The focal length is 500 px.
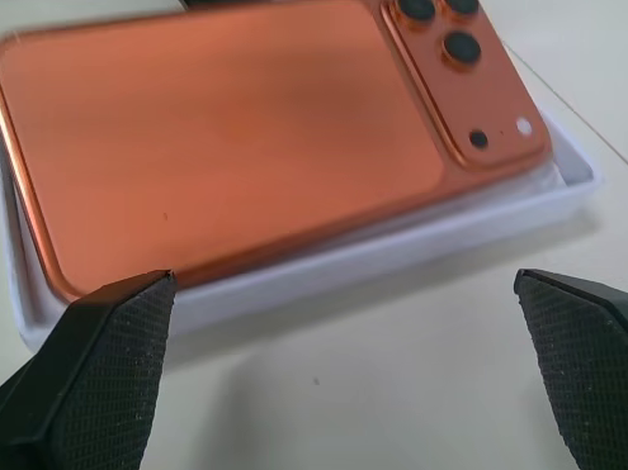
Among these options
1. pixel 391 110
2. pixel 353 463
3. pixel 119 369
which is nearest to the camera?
pixel 119 369

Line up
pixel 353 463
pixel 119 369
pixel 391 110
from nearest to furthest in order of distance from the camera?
pixel 119 369 → pixel 353 463 → pixel 391 110

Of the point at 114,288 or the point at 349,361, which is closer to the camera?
the point at 114,288

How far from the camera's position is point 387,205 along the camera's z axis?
0.141 m

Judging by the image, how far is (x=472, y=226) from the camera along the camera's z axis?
0.516 ft

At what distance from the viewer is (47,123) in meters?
0.123

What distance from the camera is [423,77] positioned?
0.545 feet

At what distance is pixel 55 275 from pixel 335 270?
7.0cm

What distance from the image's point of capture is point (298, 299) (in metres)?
0.140

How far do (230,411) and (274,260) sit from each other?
39mm

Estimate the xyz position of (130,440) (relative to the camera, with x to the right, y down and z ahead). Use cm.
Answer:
(-2.8, 3.1, 7.3)

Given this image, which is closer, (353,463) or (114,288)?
(114,288)

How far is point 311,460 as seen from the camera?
11.5cm

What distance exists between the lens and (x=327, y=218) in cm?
13.4

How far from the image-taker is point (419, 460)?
11.7cm

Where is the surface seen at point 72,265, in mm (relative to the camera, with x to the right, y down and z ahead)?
(-54, 7, 111)

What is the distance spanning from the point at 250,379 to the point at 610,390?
0.080m

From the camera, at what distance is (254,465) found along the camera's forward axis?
0.111m

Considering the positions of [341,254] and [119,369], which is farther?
[341,254]

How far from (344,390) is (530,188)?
4.01 inches

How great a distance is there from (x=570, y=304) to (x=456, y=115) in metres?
0.094

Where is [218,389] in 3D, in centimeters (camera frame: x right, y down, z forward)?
(-2.3, 3.8, 12.1)

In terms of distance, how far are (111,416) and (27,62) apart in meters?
0.104
